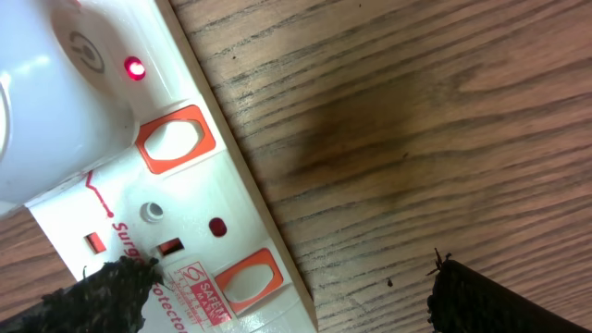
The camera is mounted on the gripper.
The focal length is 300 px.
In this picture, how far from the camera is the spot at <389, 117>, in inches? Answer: 4.6 inches
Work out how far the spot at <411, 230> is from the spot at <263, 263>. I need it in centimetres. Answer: 6.5 centimetres
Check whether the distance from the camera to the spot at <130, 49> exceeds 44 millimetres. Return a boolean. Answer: true
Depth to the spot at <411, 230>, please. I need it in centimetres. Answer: 12.7 centimetres
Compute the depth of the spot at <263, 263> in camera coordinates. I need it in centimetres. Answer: 10.5 centimetres
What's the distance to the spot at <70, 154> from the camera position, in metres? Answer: 0.064 metres
